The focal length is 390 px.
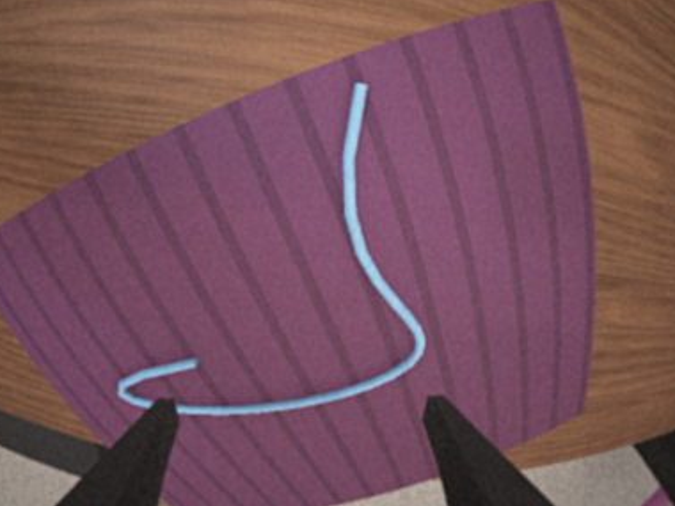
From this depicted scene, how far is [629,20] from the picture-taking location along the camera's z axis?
0.191 metres

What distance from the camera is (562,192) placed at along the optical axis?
9.42 inches

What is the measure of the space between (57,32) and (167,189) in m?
0.123

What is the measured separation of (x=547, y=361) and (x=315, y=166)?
0.261 m

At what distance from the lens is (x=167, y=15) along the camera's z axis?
0.172m

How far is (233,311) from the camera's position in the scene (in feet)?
0.825

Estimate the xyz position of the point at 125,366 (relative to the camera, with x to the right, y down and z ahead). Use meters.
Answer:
(-0.162, 0.092, 0.266)

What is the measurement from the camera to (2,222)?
0.683 feet

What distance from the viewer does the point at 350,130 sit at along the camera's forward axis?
0.670 ft

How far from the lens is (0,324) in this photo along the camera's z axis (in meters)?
0.243

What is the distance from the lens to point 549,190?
238 millimetres

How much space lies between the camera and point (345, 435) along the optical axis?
0.314 metres

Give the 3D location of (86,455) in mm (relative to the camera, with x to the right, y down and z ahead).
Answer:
(-844, 729, 1044)

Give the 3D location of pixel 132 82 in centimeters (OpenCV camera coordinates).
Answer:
(-11.5, -9.5, 18.5)

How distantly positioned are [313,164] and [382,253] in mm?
70

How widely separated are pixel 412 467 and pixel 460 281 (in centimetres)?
21.3
